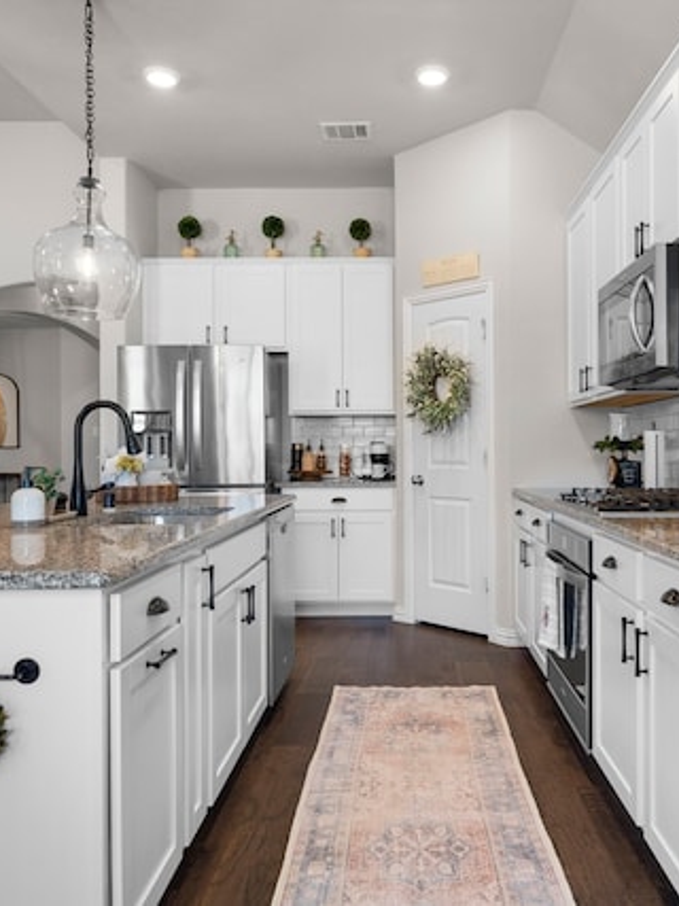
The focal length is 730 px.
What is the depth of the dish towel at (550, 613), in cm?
285.9
